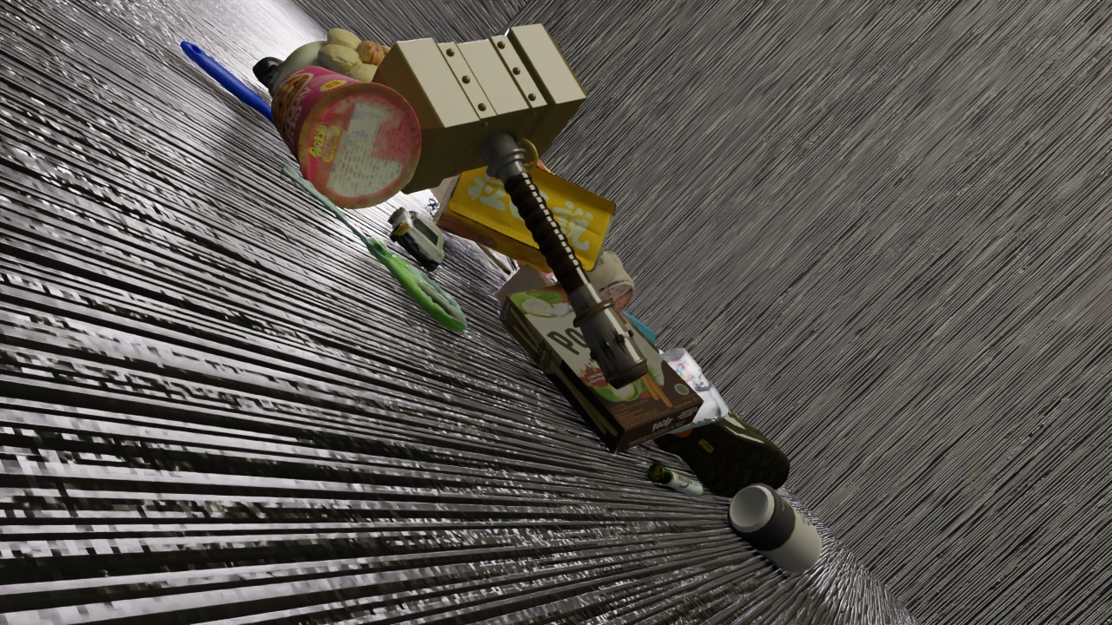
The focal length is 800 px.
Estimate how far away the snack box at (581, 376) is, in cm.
75.6
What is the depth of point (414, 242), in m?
0.696
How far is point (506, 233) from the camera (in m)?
0.848
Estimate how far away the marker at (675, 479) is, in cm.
79.1
